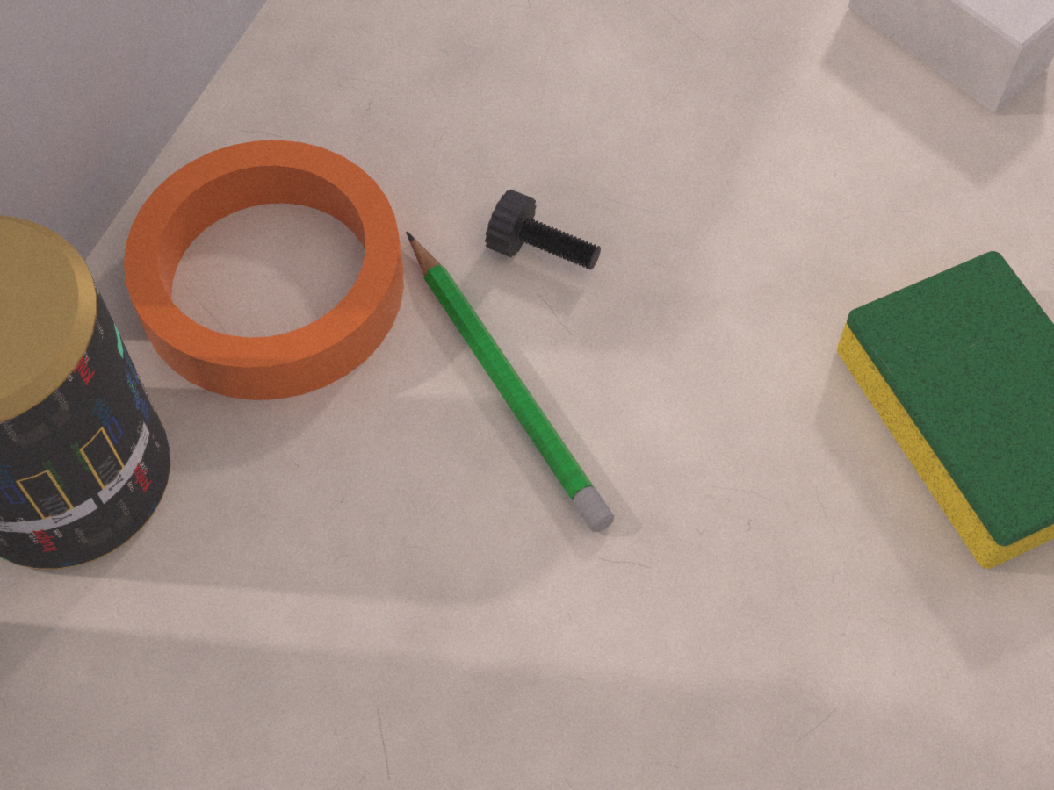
What's the camera's distance to the sponge located at (967,398) in mm? Use a full sentence.
The photo places the sponge located at (967,398) at a depth of 507 mm.

How far into the scene is the pencil located at (514,391), counting from the camera in mm? Use a full sentence.
In camera coordinates, the pencil located at (514,391) has a depth of 529 mm.

If you stretched a string from pixel (492,236) straight to the pencil located at (514,391), how long would it be in mm? Use a full sentence.
The actual distance between pixel (492,236) and the pencil located at (514,391) is close to 63 mm.

Taking depth into account, what's the distance between the bolt located at (523,228) and the sponge located at (967,398) in mm? Use a full sentence.
distance from the bolt located at (523,228) to the sponge located at (967,398) is roughly 172 mm

At what distance from the camera does the bolt located at (523,228) appear in mm? Use a full sentence.
The distance from the camera to the bolt located at (523,228) is 555 mm.

Please estimate how far pixel (233,229) lies from pixel (18,525). (Unit: mm) Use a full sentence.
A straight line from pixel (233,229) to pixel (18,525) would be 156 mm long.

Estimate the distance between the camera and pixel (492,236). (Unit: mm) Use a full sentence.
The distance from the camera to pixel (492,236) comes out to 552 mm.

